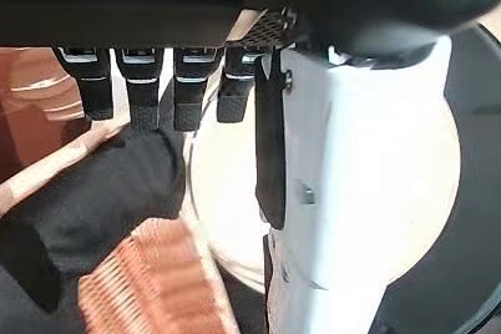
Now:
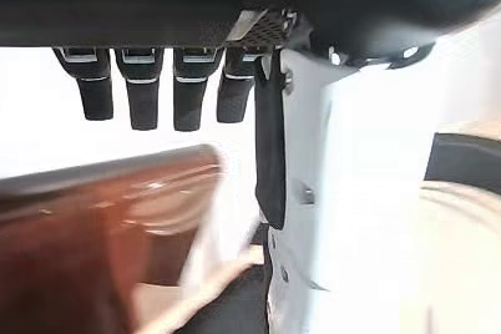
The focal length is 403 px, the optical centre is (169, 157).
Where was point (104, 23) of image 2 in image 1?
on the gripper
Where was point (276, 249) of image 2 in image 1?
on the gripper
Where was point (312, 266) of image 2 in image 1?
on the gripper
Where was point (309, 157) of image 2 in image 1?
on the gripper
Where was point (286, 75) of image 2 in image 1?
on the gripper
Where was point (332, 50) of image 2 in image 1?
on the gripper
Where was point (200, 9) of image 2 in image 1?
on the gripper
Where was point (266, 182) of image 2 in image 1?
on the gripper
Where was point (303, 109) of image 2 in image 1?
on the gripper
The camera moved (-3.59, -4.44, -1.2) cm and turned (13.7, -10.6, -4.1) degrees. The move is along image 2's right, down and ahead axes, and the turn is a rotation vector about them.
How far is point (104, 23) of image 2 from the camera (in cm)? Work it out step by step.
In image 1: it moves with the camera, so can't triangulate
Estimated depth ≈ 6.5 cm
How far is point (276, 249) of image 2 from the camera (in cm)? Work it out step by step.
In image 1: it moves with the camera, so can't triangulate
Estimated depth ≈ 10.6 cm
